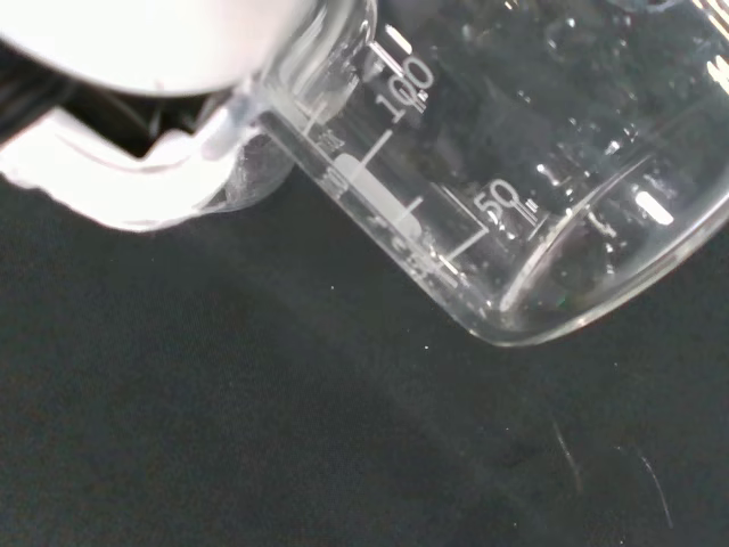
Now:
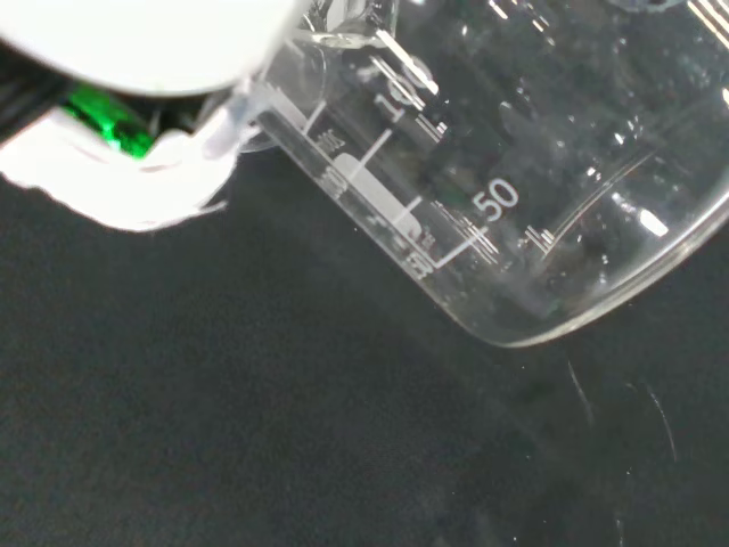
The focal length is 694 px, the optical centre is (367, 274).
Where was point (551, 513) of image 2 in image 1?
out of view
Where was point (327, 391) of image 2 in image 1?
[302, 453]
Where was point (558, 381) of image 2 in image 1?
[544, 443]
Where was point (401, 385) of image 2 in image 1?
[380, 447]
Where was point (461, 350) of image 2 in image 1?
[442, 410]
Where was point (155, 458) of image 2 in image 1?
[119, 526]
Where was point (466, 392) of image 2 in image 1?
[448, 455]
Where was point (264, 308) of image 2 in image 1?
[238, 366]
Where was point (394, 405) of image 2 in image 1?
[373, 468]
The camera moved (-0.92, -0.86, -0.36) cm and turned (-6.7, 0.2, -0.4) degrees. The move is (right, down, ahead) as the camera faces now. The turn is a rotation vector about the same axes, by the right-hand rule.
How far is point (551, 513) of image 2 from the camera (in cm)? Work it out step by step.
In image 1: out of view, so can't triangulate
Depth by eye ≈ 26.8 cm
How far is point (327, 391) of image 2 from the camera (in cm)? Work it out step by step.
In image 1: (302, 453)
Lens distortion: small
Corrected for the turn = (302, 453) rotated by (6.7, -0.2, 0.4) degrees = (300, 368)
Disparity in x = 300 − 327 = -27 px
Pixels from centre = 300 − 367 = -67 px
Depth = (focal length × move right − pixels from centre × move ahead) / disparity = (694 × (-0.92) − (-67) × (-0.36)) / (-27) = (-638.48 − 24.12) / (-27) = -662.6 / (-27) = 24.5 cm
